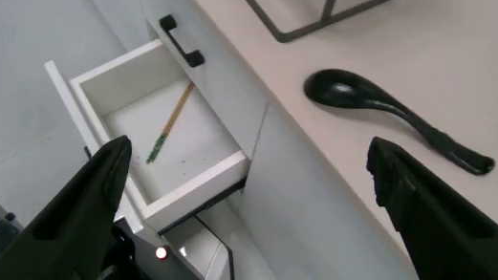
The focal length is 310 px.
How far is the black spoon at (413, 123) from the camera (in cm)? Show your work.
Physical size: about 16.3 cm
Opposite edges: (310, 76), (494, 160)
Size in the image = sqrt((494 - 310)^2 + (160 - 76)^2) = 202 px
Distance from the camera = focal length * physical size / size in the image = 310 * 16.3 / 202 = 25.0 cm
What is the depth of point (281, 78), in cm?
28.0
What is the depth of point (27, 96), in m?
1.170
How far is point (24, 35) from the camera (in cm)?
124.7
